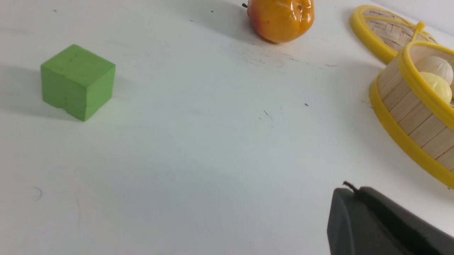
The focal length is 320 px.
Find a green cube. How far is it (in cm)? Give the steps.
Pixel: (78, 81)
Edges: (42, 64), (110, 98)
Size in pixels = sqrt((110 - 42)^2 + (98 - 64)^2) = 76 px
Actual size ≈ 5.1 cm
Depth = focal length * actual size / size in pixels = 320 * 5.1 / 76 = 21.5 cm
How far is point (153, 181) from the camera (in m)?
0.216
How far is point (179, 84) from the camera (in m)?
0.292
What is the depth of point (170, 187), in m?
0.218
